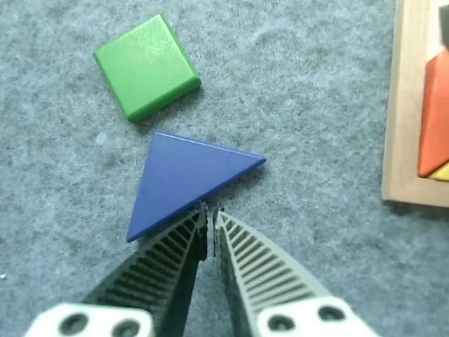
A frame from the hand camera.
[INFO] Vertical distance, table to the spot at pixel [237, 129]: 0.0 in
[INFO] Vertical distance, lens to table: 5.3 in
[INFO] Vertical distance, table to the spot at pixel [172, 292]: 1.9 in
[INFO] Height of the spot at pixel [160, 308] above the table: 2.1 in
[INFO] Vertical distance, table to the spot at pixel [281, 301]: 2.0 in
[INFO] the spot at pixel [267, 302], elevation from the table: 2.0 in
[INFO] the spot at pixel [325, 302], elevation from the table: 2.2 in
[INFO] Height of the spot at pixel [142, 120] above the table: 0.0 in
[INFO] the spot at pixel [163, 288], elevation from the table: 1.8 in
